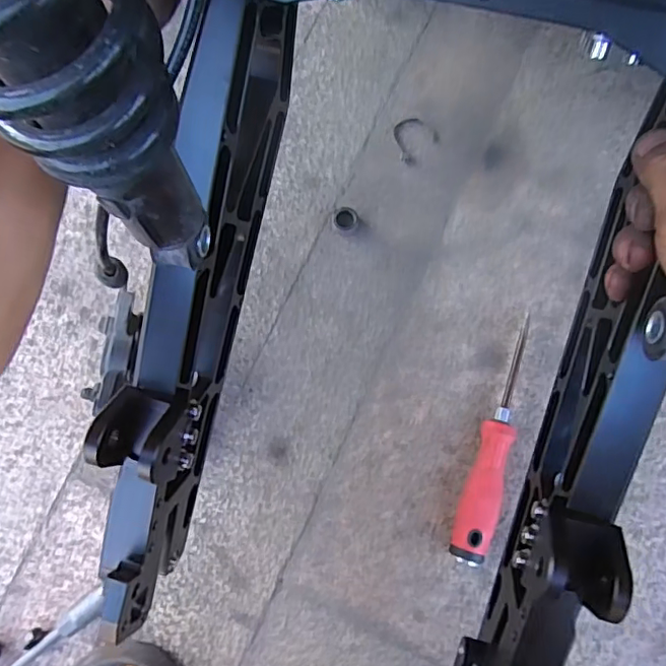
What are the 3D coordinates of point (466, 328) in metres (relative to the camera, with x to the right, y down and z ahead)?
(0.118, -0.004, 0.514)

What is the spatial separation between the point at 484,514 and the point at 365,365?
15.4cm

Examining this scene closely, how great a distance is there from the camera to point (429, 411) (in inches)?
19.74

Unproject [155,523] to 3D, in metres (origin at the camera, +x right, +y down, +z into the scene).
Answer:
(-0.103, 0.110, 0.336)

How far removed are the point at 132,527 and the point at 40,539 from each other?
20.5 centimetres

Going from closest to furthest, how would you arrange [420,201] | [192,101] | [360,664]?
[192,101] < [360,664] < [420,201]

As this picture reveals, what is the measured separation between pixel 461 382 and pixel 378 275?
0.12m

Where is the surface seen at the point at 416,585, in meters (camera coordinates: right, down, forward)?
(0.069, 0.207, 0.476)

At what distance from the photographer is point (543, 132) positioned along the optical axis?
1.788 feet

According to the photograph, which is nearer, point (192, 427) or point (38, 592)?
point (192, 427)

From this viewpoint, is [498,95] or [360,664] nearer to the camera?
[360,664]

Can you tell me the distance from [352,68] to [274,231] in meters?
0.18

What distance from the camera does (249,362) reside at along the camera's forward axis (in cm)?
51.3

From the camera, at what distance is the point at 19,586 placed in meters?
0.48

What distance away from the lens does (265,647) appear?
470 millimetres

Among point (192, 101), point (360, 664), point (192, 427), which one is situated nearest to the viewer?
point (192, 101)

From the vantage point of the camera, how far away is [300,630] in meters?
0.47

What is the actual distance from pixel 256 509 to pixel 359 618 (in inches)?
4.79

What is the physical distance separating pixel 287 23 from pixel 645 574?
49.0 cm

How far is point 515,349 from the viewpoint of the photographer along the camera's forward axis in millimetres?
505

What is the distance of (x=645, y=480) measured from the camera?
0.49 meters

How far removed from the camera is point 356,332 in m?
0.51

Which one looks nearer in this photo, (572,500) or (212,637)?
(572,500)
